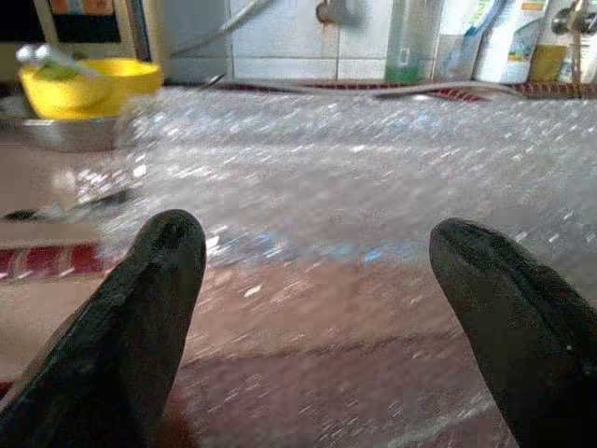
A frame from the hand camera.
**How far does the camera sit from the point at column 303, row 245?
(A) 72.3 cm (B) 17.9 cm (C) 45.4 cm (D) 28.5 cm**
B

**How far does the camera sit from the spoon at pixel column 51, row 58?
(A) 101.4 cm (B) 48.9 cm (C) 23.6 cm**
C

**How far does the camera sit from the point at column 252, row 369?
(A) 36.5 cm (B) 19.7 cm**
B

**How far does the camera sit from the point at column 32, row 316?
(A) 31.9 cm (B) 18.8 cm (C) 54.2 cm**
B

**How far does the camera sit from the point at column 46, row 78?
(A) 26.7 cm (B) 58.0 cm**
A

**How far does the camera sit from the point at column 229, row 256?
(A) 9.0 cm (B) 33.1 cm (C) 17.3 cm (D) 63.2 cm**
C

